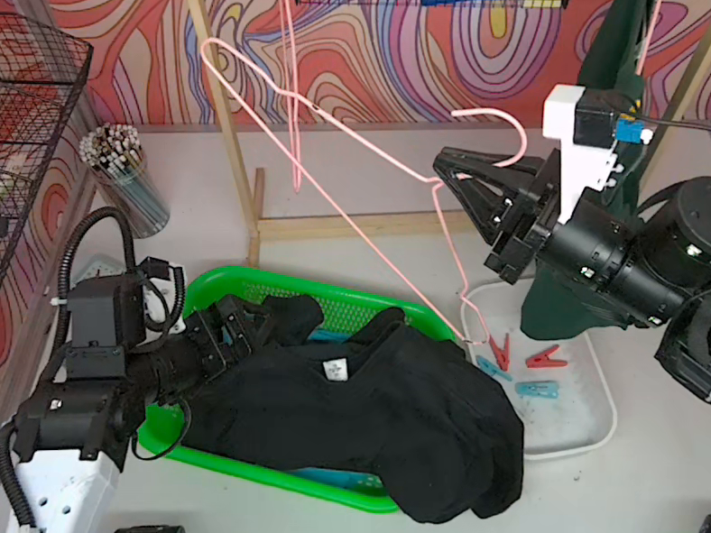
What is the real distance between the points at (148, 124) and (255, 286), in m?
0.503
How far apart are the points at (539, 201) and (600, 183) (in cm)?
4.4
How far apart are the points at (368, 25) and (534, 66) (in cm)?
30.7
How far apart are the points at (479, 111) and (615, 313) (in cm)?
18.8
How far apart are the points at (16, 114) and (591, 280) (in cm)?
89.5
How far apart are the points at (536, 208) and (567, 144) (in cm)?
6.9
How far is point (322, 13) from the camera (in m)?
1.093
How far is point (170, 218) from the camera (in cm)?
109.4
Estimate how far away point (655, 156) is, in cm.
94.3
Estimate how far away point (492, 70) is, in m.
1.181
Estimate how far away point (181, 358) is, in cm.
64.5
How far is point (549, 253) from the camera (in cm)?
48.3
